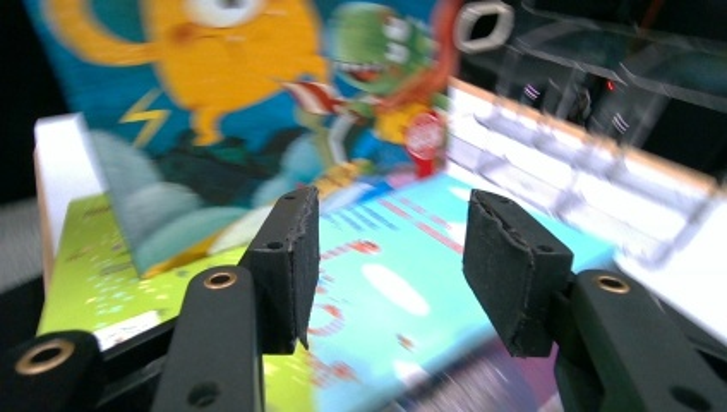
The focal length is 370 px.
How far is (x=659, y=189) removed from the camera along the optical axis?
35.3 cm

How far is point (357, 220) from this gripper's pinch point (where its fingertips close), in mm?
116

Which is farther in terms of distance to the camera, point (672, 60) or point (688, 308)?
point (672, 60)

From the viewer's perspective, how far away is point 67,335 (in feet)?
0.183

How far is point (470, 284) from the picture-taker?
0.101 metres

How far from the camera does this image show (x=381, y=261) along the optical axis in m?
0.192

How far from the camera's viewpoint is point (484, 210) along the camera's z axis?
0.305 ft

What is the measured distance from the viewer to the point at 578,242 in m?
0.194

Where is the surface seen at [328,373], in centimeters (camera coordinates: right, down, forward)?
(-1.2, 6.1, 13.5)

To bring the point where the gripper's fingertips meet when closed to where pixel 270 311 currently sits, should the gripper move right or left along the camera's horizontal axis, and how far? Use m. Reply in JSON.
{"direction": "left", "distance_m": 0.027}

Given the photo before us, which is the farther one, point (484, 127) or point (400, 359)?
point (484, 127)

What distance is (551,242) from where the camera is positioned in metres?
0.075

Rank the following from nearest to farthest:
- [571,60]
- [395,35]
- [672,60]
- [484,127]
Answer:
1. [395,35]
2. [672,60]
3. [571,60]
4. [484,127]

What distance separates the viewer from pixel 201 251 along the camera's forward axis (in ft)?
0.669

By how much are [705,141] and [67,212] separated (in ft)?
5.760

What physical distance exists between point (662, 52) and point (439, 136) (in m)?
0.219

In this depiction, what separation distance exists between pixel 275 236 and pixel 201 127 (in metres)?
0.133

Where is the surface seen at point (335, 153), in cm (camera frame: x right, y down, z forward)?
(-1.7, -3.3, 23.3)

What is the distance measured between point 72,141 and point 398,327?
38.8 cm

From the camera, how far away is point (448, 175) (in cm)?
27.9

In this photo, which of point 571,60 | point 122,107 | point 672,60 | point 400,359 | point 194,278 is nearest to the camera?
point 194,278

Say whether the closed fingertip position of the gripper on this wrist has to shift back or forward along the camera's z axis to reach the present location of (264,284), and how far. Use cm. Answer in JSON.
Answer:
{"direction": "back", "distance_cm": 4.0}

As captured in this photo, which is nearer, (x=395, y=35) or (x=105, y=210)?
(x=395, y=35)

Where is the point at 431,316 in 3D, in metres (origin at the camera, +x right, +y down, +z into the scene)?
(0.029, 0.046, 0.156)

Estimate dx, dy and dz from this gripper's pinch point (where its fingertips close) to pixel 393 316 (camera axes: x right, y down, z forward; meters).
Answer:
(0.004, 0.040, 0.045)

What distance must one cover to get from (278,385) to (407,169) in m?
0.175

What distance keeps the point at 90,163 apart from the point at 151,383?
0.357 m
